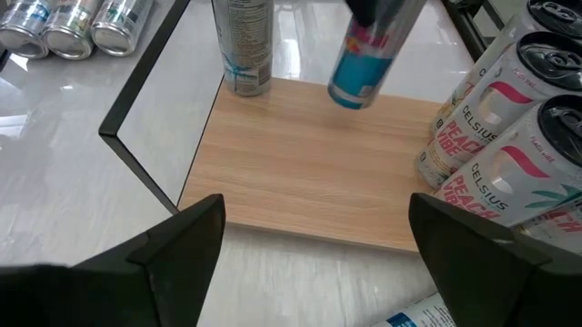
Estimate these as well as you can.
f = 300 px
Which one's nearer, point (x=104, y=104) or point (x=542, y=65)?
Point (x=542, y=65).
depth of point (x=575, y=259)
6.0 cm.
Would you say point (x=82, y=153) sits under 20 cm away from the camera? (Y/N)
N.
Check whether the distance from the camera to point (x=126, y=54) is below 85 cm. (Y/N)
Y.
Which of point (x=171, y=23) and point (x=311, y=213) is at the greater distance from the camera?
Point (x=311, y=213).
